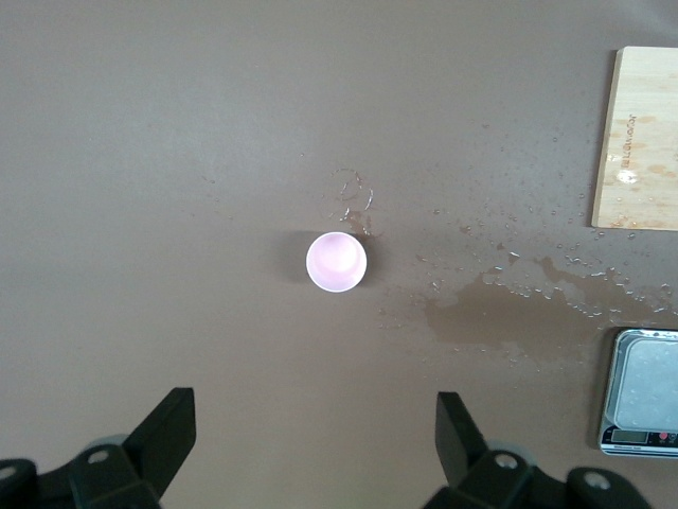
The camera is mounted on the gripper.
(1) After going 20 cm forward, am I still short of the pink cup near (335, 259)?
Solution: Yes
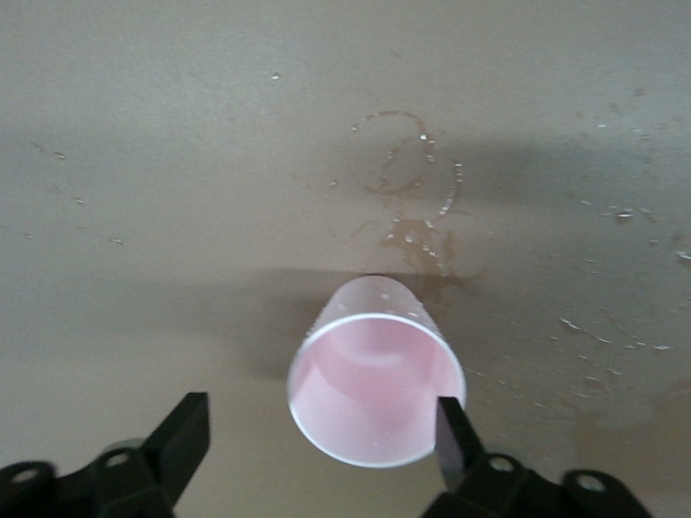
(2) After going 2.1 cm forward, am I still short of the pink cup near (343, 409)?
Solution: Yes
